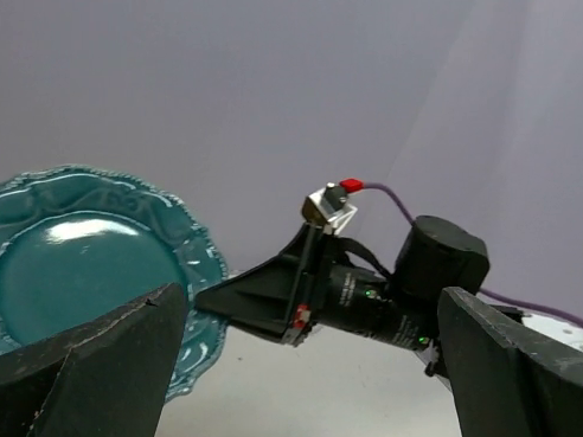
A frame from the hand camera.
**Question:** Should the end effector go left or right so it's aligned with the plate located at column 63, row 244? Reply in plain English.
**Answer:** From the hand's current position, the plate located at column 63, row 244 is to the left.

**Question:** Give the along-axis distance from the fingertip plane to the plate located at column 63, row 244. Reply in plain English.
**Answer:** Measured along the approach axis, the fingertips are short of the plate located at column 63, row 244 by 0.147 m.

